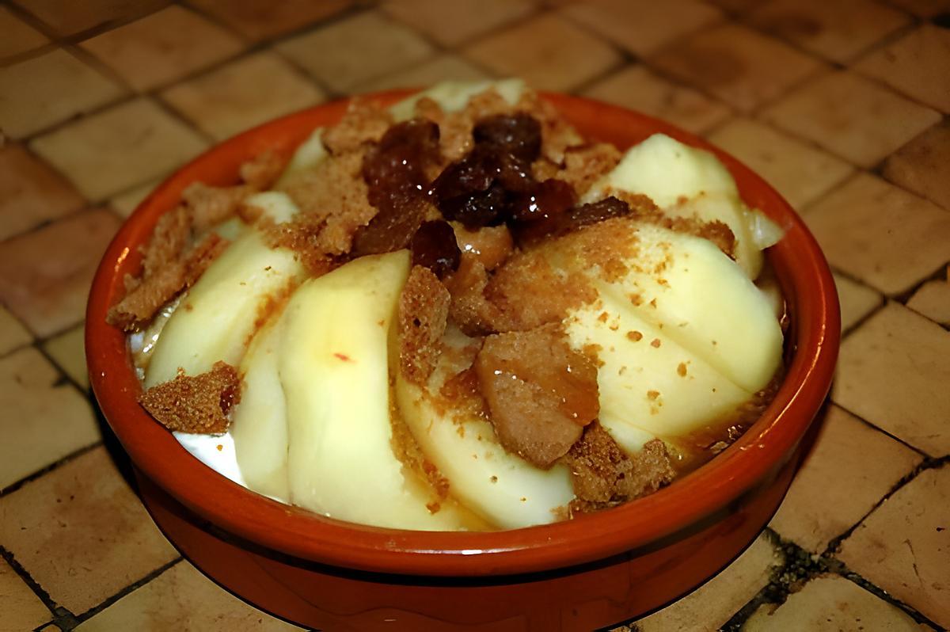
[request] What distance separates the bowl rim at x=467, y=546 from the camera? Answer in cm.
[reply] Around 28.0 cm.
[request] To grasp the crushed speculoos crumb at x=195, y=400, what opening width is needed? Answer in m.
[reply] Around 0.011 m.
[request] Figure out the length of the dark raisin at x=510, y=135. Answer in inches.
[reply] Around 0.6 in.
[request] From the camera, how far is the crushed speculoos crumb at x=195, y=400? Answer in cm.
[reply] Around 30.3 cm.
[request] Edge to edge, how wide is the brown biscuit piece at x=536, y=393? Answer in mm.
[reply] Around 24 mm.
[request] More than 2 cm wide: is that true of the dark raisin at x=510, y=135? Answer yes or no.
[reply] No.
